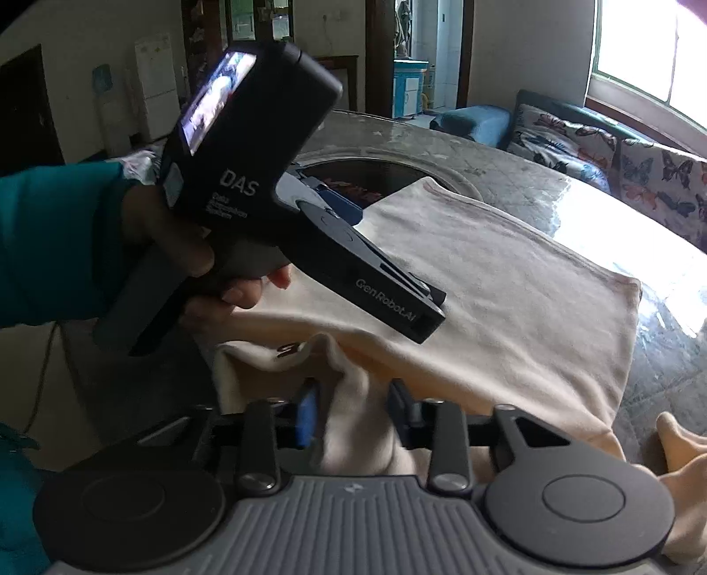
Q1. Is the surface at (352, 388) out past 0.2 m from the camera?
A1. No.

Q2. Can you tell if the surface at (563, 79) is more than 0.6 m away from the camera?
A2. Yes.

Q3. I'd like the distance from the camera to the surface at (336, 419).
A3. 0.137 m.

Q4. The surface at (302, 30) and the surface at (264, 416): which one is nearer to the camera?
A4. The surface at (264, 416).

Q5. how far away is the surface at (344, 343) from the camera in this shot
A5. 0.171 m.

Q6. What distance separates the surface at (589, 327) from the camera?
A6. 0.208 m.

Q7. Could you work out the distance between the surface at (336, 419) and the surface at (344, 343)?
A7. 0.045 m.

